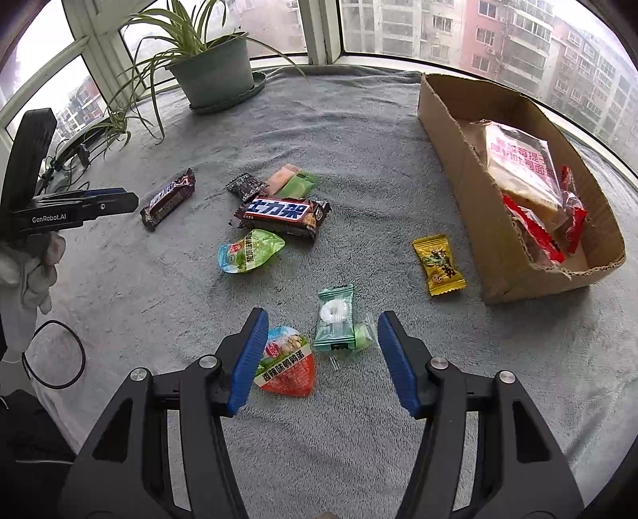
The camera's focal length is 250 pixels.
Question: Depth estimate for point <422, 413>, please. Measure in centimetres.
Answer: 6.0

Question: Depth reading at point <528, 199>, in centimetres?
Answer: 14.3

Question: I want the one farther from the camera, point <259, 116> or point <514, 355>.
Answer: point <259, 116>

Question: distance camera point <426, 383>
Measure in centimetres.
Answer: 6.7

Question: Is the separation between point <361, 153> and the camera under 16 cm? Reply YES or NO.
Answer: NO

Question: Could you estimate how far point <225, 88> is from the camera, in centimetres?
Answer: 31.2

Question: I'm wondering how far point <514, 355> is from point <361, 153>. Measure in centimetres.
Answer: 23.3

